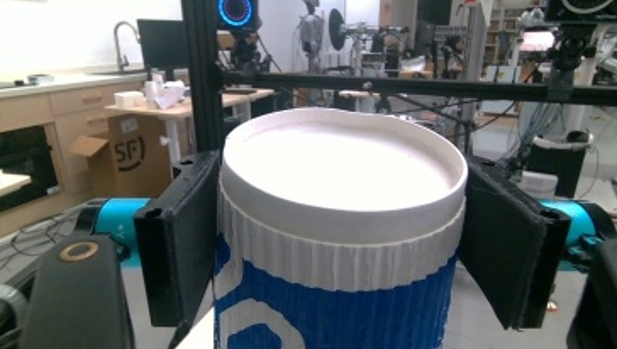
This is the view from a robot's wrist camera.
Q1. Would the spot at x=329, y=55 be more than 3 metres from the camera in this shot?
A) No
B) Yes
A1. B

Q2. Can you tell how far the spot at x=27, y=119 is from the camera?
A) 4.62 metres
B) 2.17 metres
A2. B

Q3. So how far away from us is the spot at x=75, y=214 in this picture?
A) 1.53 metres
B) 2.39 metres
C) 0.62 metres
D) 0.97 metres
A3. B

